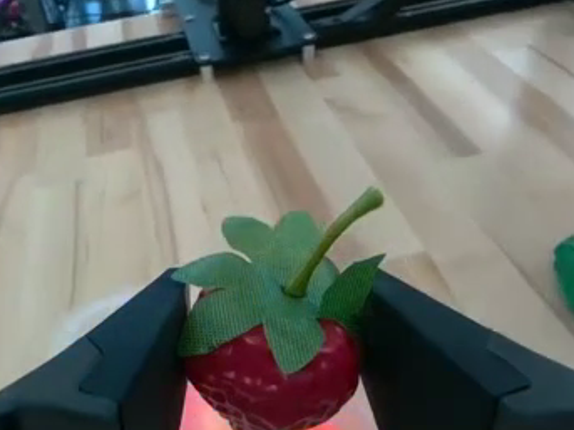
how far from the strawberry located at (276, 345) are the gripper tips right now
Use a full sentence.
The gap from the gripper tips to the strawberry located at (276, 345) is around 2.4 cm.
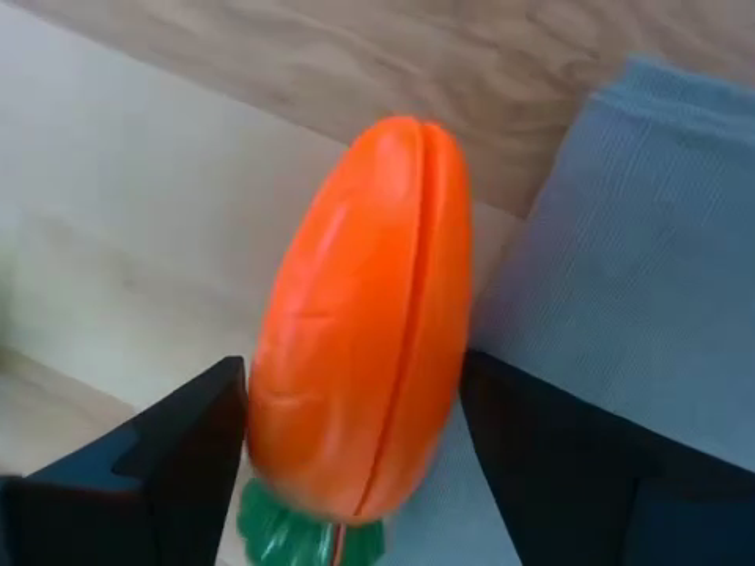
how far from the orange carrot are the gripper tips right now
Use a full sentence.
The gap from the gripper tips to the orange carrot is around 3.3 cm.
